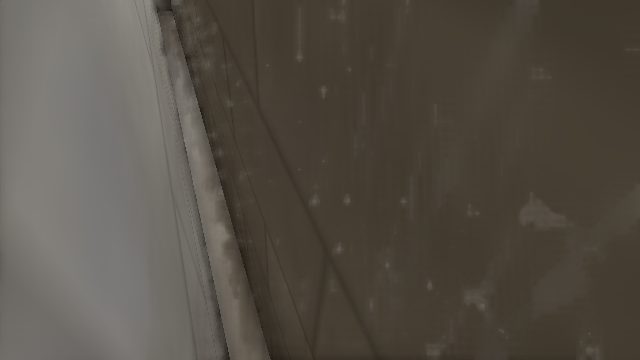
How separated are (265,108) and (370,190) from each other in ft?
0.710

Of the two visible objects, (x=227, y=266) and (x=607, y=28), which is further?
(x=227, y=266)

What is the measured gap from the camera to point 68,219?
6.3 centimetres

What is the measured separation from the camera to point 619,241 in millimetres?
74

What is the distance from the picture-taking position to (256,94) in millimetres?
392

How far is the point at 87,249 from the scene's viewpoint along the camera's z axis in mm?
69

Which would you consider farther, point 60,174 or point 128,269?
point 128,269

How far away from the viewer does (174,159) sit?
45.0 centimetres

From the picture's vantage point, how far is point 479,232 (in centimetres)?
11.2

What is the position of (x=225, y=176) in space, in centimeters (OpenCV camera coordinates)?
(-28.6, -1.1, 109.5)

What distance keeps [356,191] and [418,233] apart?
55 mm

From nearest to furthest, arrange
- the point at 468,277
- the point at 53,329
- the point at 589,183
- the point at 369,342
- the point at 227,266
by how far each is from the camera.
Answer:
the point at 53,329
the point at 589,183
the point at 468,277
the point at 369,342
the point at 227,266

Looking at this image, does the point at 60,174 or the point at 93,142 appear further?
the point at 93,142

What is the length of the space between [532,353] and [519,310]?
0.012 m

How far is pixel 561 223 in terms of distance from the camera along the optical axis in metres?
0.086

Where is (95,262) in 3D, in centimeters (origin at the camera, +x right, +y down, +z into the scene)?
(-4.5, 1.6, 7.2)

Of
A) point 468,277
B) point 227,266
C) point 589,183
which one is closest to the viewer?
point 589,183

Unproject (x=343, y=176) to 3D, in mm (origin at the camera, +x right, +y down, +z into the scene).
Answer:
(13, -2, 208)

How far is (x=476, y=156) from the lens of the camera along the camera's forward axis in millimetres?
107

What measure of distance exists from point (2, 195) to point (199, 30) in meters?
0.940

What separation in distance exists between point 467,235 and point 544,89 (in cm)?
5.3

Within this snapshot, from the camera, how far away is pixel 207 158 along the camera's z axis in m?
1.520

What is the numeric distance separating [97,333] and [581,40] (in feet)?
0.355
